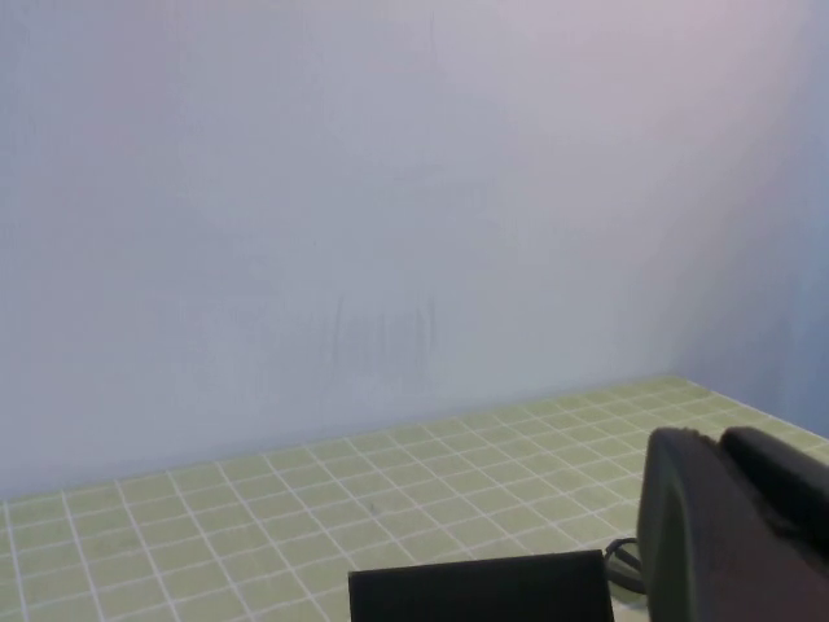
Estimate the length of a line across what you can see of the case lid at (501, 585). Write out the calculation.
Physical size ≈ 16.3 cm
Edges: (349, 585), (608, 585)
Apparent size = 608 − 349 = 259 px
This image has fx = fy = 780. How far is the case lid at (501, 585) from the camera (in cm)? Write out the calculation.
Distance from the camera = focal length × physical size / apparent size = 780 × 16.3 / 259 = 49.1 cm
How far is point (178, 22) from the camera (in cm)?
67.4
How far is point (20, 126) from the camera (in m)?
0.646
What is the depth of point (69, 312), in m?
0.705
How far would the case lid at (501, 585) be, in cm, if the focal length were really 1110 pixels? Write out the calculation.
Distance from the camera = focal length × physical size / apparent size = 1110 × 16.3 / 259 = 69.9 cm
